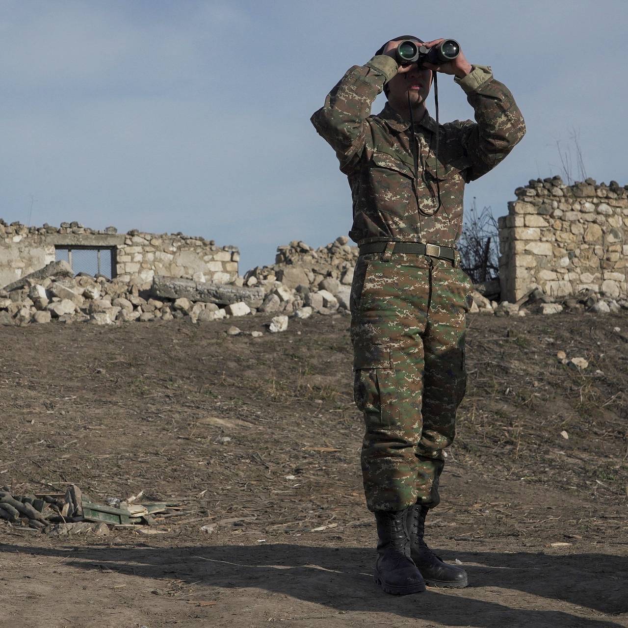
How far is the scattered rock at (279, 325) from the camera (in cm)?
1003.9
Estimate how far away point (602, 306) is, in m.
10.914
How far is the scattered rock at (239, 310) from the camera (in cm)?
1117.2
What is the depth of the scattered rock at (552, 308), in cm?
1103.1
